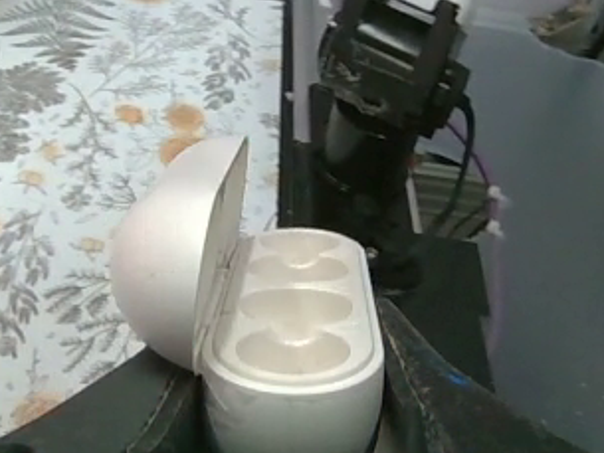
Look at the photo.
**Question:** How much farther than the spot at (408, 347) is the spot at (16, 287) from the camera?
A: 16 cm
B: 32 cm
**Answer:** B

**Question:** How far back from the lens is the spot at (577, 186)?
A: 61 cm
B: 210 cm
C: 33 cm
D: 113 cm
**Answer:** A

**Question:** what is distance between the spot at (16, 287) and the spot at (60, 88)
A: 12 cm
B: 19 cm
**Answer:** B

